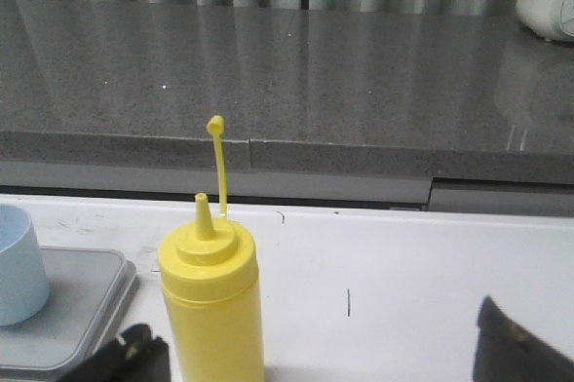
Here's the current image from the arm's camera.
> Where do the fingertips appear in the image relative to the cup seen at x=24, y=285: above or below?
In the image, the fingertips are below the cup seen at x=24, y=285.
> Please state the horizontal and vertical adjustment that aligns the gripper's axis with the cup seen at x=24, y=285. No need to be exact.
Move 235 millimetres left and 114 millimetres down.
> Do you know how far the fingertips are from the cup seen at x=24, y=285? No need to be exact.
It measures 361 millimetres.
